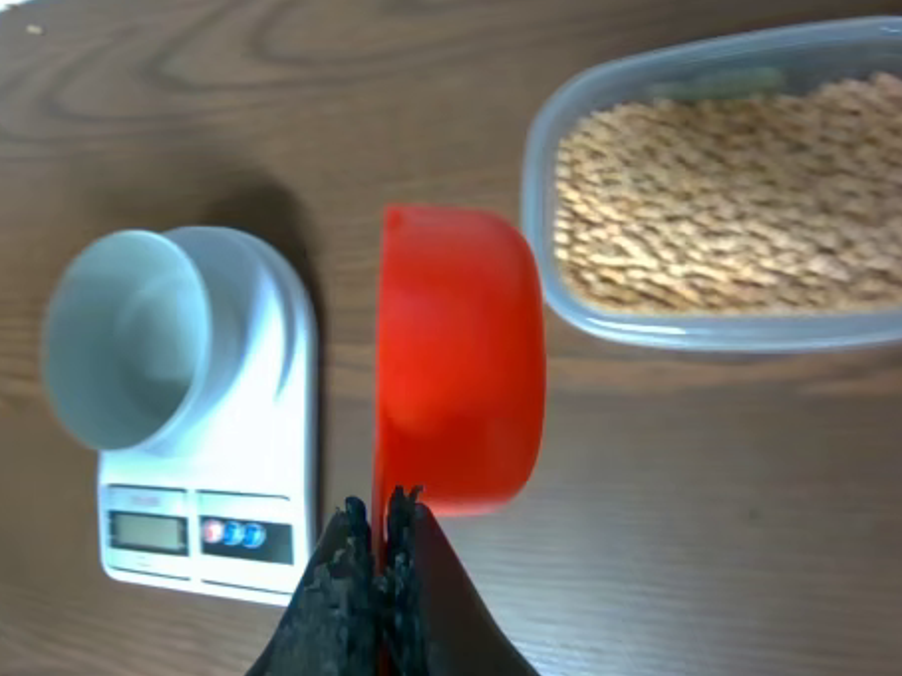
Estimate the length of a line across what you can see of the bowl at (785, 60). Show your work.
True size: about 12.1 cm
Edge pixels: (762, 32), (762, 350)
Apparent size = 350 - 32 = 318 px
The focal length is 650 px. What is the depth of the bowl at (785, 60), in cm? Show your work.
Distance = focal length * true size / apparent size = 650 * 12.1 / 318 = 24.7 cm
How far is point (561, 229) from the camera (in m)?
0.281
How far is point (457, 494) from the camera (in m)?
0.108
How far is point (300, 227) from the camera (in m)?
0.406
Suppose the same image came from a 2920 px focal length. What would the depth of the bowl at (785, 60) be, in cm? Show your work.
Distance = focal length * true size / apparent size = 2920 * 12.1 / 318 = 111.1 cm
